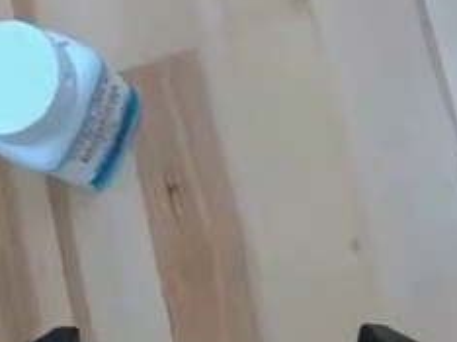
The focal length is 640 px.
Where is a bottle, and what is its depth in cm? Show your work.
Position in the image: (47, 104)
Edges: (15, 160), (74, 41)
Span in the image = √((74 - 15)² + (160 - 41)²) = 133 px
Physical span ≈ 4.7 cm
Distance = focal length × physical span / span in the image = 640 × 4.7 / 133 = 22.6 cm
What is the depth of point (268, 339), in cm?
26.7
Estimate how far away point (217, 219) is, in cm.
27.5
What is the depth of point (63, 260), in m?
0.292
